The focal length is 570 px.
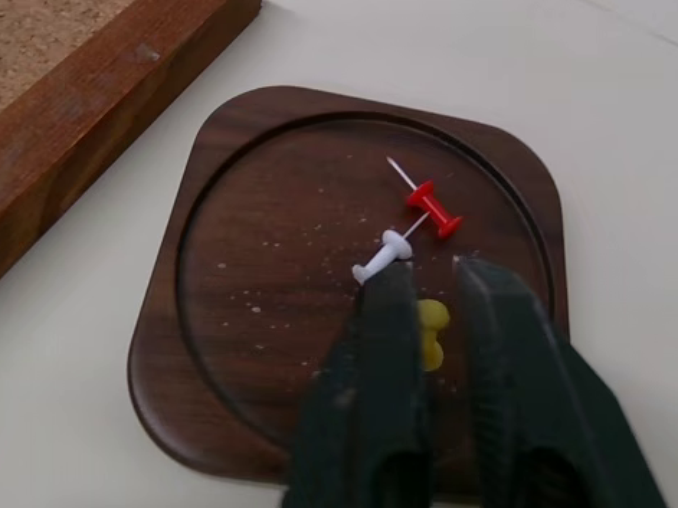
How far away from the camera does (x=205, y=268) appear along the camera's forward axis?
126mm

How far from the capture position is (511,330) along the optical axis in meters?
0.072

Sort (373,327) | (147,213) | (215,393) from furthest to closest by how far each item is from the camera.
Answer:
1. (147,213)
2. (215,393)
3. (373,327)

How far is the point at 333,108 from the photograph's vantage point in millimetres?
148

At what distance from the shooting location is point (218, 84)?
0.516 ft

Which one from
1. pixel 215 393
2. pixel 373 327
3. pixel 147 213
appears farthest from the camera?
pixel 147 213

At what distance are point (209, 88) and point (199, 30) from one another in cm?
1.5

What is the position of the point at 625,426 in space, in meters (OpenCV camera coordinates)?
(0.033, 0.020, 0.064)

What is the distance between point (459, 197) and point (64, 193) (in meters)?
0.093

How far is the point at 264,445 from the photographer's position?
11.1cm

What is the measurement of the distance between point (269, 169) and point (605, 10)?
14.8 cm

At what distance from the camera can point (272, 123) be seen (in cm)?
14.3

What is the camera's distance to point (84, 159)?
5.19 inches

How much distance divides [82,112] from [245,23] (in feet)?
0.194

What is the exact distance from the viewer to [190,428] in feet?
0.363

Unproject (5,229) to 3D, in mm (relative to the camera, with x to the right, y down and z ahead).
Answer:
(-68, -5, 121)

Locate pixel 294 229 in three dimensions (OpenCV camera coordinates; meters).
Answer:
(-0.010, -0.006, 0.133)

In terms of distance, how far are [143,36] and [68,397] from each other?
87mm

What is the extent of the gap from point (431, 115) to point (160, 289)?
8.3cm

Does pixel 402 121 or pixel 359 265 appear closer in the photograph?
pixel 359 265

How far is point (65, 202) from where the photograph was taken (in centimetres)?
13.3

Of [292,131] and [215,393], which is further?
[292,131]

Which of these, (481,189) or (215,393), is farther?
(481,189)
